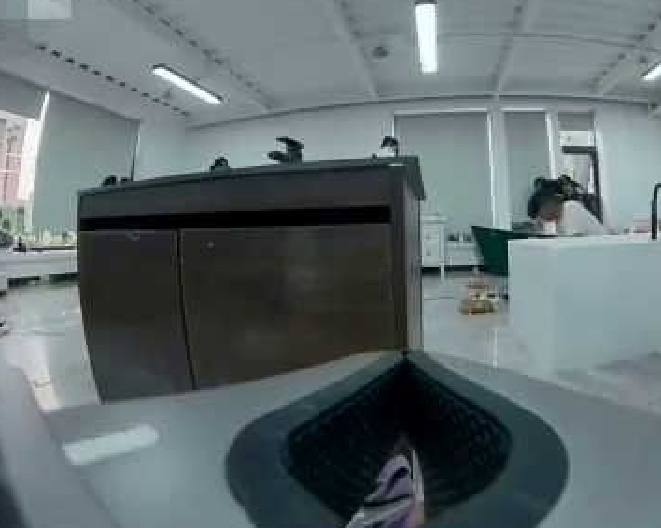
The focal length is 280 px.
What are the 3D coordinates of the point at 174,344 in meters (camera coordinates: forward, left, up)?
(0.525, 0.291, -0.153)

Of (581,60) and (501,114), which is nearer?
(581,60)

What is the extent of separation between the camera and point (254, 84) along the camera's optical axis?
12.853 ft

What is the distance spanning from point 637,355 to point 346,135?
14.764ft

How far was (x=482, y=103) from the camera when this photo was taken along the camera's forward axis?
3.514 metres

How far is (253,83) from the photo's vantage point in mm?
3864

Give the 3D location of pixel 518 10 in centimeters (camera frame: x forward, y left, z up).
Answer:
(169.6, -176.0, 255.1)

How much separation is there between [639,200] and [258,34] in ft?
19.804

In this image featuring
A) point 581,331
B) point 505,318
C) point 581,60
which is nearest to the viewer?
point 581,331

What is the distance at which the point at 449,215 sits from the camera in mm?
3984

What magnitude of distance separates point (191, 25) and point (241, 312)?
3637 millimetres

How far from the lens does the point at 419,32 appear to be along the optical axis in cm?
202.5

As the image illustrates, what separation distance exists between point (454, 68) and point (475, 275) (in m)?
2.886

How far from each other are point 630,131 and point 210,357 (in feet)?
18.848

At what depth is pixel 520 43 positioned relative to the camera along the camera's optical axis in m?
2.052

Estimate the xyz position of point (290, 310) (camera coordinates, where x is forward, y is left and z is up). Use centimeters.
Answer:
(42.0, 5.8, -6.7)

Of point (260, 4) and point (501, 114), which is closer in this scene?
point (260, 4)

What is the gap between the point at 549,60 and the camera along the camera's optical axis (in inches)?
92.50

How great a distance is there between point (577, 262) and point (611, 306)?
0.290m

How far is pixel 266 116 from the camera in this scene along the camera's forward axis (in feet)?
15.314

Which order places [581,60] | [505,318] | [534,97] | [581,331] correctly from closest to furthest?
[581,331], [505,318], [581,60], [534,97]

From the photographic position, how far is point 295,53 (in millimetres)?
3058

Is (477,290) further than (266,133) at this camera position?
No
